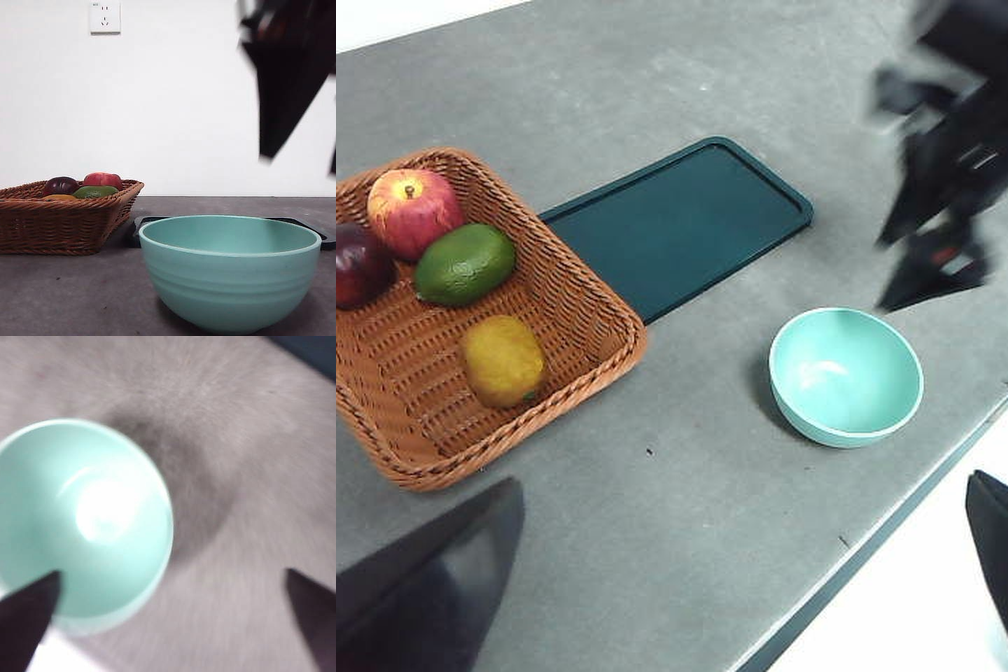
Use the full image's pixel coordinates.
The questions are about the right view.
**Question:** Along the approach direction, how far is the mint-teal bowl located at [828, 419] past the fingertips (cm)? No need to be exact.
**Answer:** Approx. 36 centimetres

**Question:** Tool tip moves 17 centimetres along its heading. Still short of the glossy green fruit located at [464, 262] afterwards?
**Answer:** Yes

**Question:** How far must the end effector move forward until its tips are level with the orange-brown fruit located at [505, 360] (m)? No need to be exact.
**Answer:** Approx. 0.32 metres

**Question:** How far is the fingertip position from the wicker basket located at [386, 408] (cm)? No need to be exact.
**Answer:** Approx. 42 centimetres

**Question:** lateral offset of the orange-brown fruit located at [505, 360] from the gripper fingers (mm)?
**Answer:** Left 174 millimetres

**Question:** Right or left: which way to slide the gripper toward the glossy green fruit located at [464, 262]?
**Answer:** Left

